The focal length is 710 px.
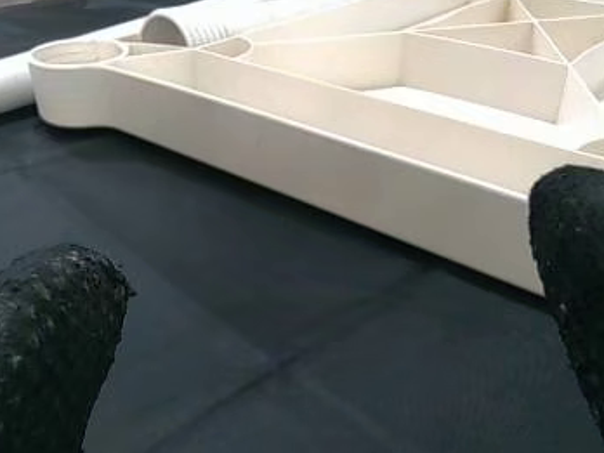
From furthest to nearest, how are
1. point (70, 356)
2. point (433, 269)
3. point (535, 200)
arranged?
point (433, 269) > point (535, 200) > point (70, 356)

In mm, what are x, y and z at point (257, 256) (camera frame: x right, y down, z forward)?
(-18, 12, 287)

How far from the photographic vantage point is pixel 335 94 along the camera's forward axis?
0.331 meters

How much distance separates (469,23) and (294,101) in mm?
168

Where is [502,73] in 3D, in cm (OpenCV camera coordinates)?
(10.6, -8.1, 37.3)

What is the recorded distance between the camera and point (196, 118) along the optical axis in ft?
1.103

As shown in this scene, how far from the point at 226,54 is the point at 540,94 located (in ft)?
0.554

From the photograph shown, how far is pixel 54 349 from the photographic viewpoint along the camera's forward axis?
0.077 metres

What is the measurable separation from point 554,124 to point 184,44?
210 millimetres

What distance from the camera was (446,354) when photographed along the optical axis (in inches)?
9.25

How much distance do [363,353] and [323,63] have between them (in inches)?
8.32

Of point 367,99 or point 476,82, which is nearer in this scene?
point 367,99

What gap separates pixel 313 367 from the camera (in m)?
0.230

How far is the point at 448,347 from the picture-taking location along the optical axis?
238 mm

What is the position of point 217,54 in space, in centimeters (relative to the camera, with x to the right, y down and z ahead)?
(-4.5, -9.3, 37.6)

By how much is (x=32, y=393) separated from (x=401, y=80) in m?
0.371

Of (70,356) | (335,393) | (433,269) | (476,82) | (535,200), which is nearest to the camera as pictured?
(70,356)

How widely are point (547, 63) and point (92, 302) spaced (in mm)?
320

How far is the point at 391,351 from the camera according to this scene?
0.778 ft

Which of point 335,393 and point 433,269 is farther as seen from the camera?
point 433,269

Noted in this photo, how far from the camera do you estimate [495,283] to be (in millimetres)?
270

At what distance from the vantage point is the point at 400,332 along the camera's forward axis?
0.805 feet

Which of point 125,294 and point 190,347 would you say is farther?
point 190,347
